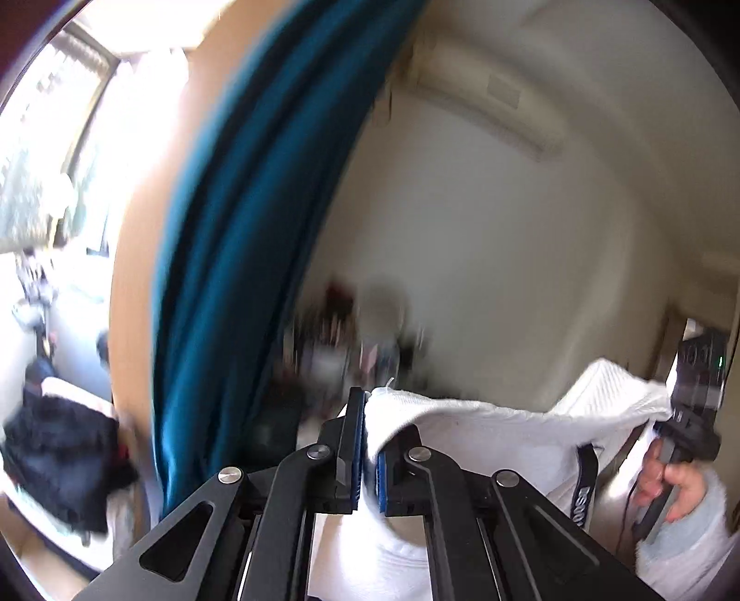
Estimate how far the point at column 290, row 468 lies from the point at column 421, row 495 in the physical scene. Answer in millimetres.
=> 36 mm
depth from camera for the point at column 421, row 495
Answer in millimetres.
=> 63 mm
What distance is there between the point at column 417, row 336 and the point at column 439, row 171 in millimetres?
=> 638 mm
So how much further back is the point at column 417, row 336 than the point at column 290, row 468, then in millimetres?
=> 989 mm
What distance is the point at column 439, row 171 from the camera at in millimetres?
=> 963 mm
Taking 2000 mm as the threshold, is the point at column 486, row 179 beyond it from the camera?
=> no
